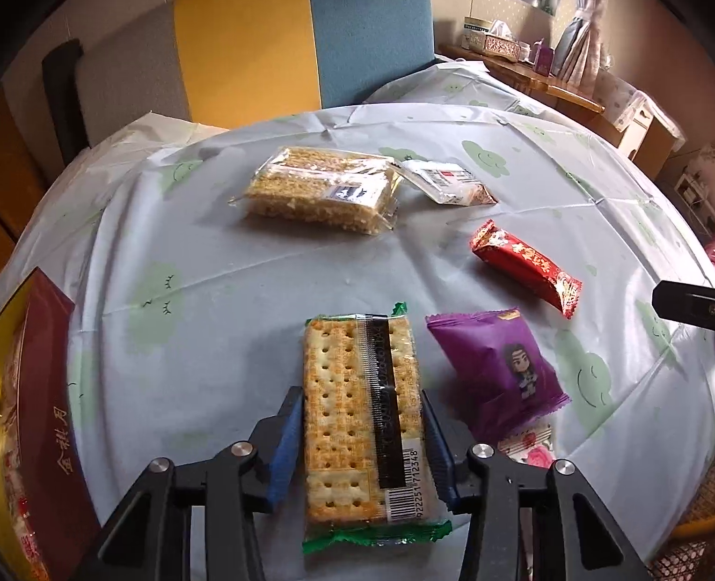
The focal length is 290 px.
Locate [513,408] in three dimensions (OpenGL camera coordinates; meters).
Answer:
(0.063, -0.046, -0.097)

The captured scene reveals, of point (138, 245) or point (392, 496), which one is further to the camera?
point (138, 245)

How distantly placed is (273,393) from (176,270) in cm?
11.1

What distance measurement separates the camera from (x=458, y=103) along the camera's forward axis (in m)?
0.564

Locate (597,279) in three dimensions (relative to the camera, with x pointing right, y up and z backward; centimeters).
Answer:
(19.1, 1.4, -17.0)

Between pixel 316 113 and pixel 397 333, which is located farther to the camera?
pixel 316 113

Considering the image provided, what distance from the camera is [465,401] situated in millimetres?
122

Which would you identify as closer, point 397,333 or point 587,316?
point 397,333

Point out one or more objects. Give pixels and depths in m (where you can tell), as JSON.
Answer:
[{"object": "cluttered wooden shelf", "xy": [541, 81]}, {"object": "cracker pack", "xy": [361, 418], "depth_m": 0.100}]

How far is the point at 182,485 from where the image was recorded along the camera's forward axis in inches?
2.24

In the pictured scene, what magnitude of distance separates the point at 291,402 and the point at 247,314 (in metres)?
0.065

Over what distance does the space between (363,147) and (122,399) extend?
10.82 inches

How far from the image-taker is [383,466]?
8.8cm

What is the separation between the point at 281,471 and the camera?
0.073 m

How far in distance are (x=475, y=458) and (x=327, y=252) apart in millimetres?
139

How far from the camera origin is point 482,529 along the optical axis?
4.3 centimetres

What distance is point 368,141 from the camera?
0.845 feet

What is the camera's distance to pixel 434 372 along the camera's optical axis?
0.430ft
